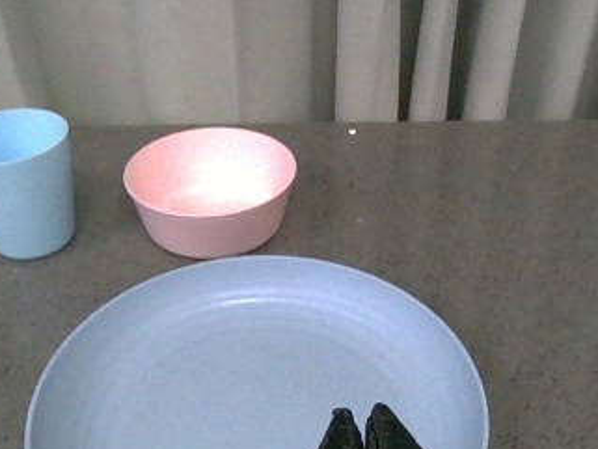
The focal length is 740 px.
Quick one: the point at (43, 444) or the point at (373, 118), which is farther out from the camera? -> the point at (373, 118)
What's the additional depth of the point at (135, 105) compared with the point at (353, 436)? -> 61.3 cm
Tell me how far into the scene the point at (174, 19) sits, measured from the camera. -> 63.0 cm
Please identify which of the point at (261, 163) and the point at (163, 68) is nearest the camera. -> the point at (261, 163)
How far is the point at (353, 436) to the point at (43, 444)? -> 30.0 cm
